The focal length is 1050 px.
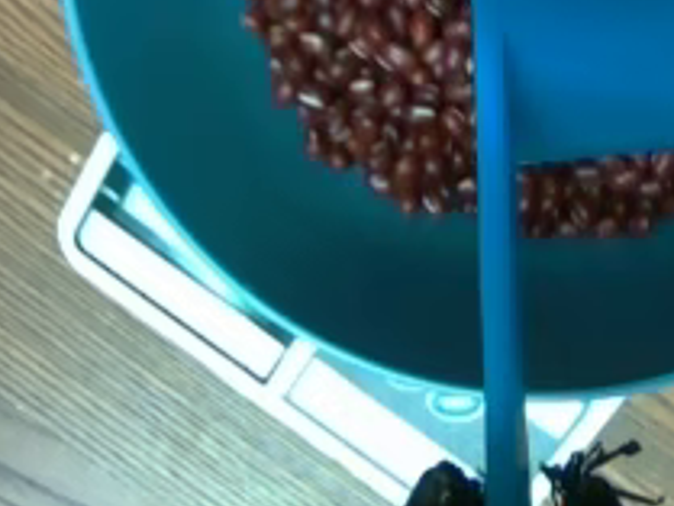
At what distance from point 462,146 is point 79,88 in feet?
0.441

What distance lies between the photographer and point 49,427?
0.346 m

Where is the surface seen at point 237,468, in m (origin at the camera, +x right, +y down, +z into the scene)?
(-0.027, 0.063, 0.329)

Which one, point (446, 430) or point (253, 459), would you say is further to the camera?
point (253, 459)

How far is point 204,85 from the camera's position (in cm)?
22.2

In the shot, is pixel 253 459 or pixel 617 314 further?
pixel 253 459

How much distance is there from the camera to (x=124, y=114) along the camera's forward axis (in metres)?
0.203

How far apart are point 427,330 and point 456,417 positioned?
8.4cm

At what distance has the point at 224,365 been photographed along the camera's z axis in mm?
305

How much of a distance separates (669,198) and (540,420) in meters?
0.081

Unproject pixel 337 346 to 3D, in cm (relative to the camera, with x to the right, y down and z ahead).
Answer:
(0.1, 1.7, 19.7)

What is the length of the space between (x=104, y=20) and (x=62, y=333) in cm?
15.4

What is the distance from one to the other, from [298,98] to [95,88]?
1.94 inches

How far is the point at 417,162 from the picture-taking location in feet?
0.755

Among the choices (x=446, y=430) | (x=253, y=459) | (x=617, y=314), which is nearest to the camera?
(x=617, y=314)

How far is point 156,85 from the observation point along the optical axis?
21.1 centimetres

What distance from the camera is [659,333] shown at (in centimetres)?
19.0

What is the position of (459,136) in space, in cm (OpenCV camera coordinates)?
(2.7, -2.5, 22.8)

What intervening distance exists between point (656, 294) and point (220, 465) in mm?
168

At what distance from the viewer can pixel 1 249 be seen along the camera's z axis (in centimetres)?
33.6

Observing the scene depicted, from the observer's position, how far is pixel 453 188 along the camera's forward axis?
0.233 metres

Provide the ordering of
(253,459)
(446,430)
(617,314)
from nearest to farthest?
(617,314) < (446,430) < (253,459)
